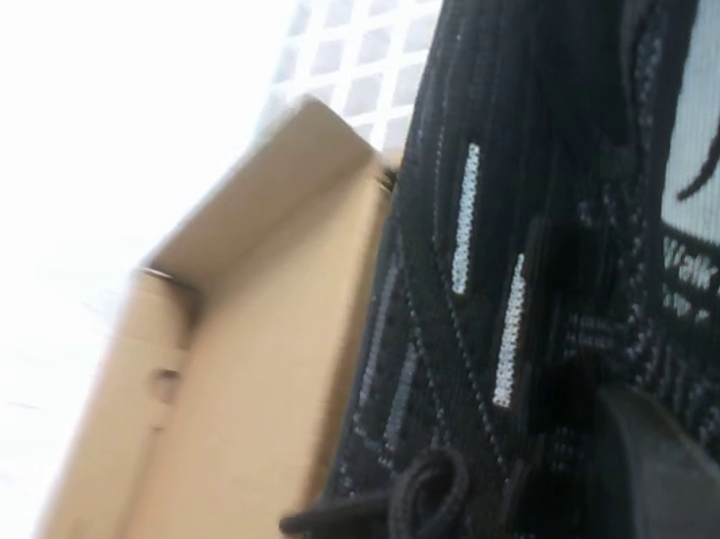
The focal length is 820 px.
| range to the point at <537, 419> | 4.6 inches |
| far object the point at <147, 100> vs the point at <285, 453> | The point at <147, 100> |
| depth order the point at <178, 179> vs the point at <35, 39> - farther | The point at <178, 179> |
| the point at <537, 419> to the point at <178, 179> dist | 17.4 inches |
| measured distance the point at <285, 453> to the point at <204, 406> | 4.2 inches |
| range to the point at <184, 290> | 19.2 inches |
